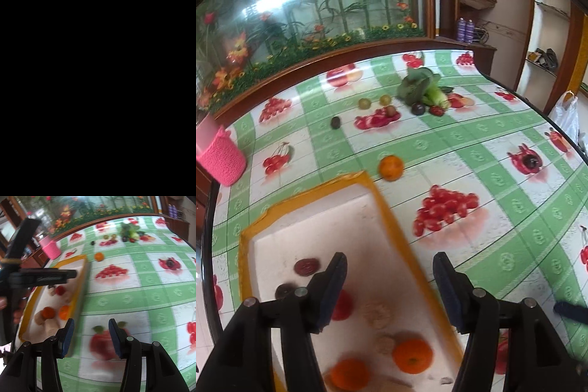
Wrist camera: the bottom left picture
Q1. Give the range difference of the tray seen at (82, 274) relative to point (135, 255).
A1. About -3.8 cm.

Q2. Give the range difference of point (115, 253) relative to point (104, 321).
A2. About 12.4 cm.

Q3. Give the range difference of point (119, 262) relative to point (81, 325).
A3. About 8.2 cm.

